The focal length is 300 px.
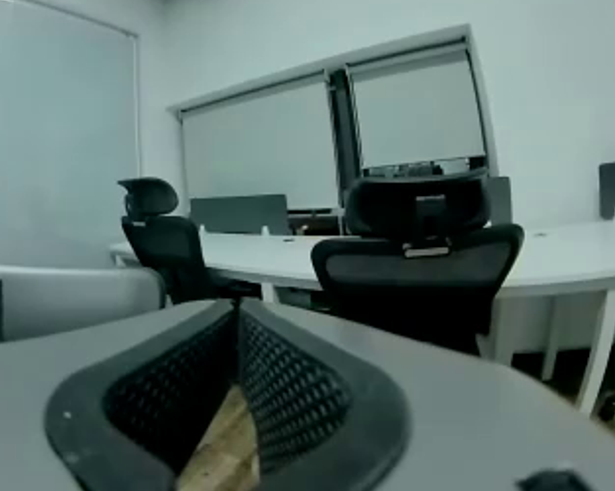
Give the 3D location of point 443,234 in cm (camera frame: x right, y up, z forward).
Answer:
(27.5, 1.3, 61.0)

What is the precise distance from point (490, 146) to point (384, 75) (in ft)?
2.266

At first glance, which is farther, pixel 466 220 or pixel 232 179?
pixel 232 179

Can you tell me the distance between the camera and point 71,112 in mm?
1343

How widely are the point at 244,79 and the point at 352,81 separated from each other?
2.274ft

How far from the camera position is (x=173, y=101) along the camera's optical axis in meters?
1.933

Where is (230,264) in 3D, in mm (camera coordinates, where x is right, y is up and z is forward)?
(-317, -86, 1253)

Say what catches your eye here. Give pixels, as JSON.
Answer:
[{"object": "counter", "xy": [608, 244]}]

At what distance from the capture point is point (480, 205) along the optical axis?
2.137 ft

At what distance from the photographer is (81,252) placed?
1.543 m

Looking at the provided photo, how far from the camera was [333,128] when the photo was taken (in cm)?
168.2

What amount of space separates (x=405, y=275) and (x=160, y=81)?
7.325 ft

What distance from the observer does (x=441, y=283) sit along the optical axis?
2.430 feet

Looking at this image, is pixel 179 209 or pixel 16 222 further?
pixel 179 209

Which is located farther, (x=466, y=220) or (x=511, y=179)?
(x=511, y=179)

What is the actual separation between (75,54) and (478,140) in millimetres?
2495

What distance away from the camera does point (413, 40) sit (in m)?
1.310

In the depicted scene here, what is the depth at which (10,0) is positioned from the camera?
2.553 feet
